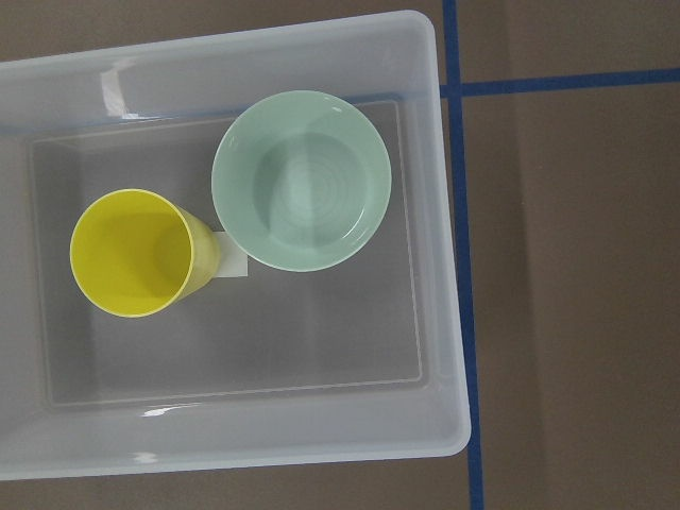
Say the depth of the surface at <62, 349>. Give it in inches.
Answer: roughly 15.0 in
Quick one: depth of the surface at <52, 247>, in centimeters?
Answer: roughly 38.4 cm
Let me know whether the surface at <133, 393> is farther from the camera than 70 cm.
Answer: no
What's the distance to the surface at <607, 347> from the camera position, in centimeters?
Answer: roughly 35.4 cm
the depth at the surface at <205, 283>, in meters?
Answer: roughly 0.363 m
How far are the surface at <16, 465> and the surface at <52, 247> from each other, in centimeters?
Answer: roughly 16.3 cm
